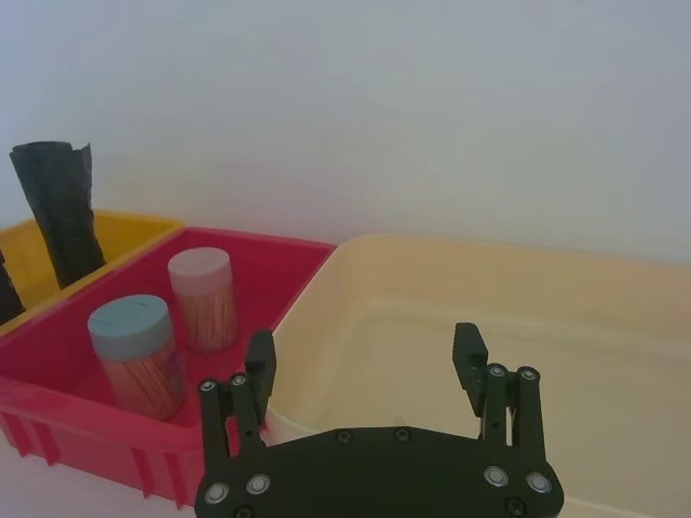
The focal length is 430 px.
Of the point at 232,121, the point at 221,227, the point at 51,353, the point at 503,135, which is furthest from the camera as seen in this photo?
the point at 221,227

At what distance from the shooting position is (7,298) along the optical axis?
13.41 inches

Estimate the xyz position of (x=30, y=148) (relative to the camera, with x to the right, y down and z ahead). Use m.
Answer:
(-0.267, -0.093, 0.354)

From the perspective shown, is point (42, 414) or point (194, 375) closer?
point (42, 414)

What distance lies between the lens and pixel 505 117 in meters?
0.340

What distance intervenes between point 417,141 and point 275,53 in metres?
0.148

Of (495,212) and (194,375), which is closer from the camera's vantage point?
(194,375)

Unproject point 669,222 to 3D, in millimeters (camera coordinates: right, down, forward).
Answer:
(261, -29, 340)

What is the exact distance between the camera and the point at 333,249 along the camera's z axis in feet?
1.311

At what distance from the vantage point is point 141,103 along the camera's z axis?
0.438 m

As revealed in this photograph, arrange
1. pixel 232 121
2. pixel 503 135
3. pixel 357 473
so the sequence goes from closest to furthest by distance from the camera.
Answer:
pixel 357 473
pixel 503 135
pixel 232 121

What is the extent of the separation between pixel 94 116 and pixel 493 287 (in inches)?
18.05

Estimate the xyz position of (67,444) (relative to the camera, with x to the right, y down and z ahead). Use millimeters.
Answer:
(-168, 111, 251)

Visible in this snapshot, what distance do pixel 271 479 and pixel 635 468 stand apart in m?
0.277

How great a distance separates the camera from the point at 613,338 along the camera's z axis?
0.375 meters

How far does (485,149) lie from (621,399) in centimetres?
22.4

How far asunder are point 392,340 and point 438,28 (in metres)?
0.262

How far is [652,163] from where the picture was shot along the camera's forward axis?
32.2 cm

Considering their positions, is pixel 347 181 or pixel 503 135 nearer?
pixel 503 135

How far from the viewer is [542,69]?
314 millimetres

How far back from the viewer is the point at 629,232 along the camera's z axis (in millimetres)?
356

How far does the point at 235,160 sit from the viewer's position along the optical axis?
0.438 metres

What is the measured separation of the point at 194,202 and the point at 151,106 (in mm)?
107
